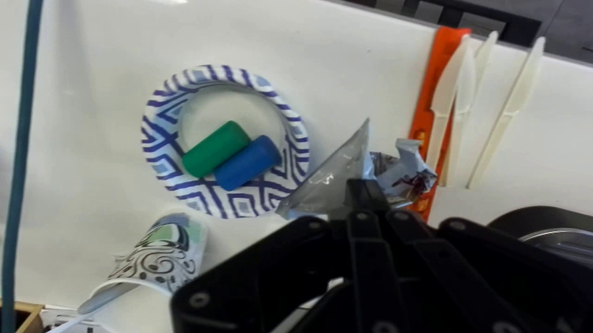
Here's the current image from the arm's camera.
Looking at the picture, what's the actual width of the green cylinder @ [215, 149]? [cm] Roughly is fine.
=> about 3 cm
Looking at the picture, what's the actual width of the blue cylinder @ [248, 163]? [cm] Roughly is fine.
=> about 3 cm
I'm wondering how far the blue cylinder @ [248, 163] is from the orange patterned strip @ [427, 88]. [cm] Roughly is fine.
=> about 17 cm
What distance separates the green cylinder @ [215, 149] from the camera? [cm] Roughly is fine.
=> about 31 cm
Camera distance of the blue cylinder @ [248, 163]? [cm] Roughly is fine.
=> about 32 cm
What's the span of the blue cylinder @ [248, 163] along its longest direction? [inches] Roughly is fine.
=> about 3 in
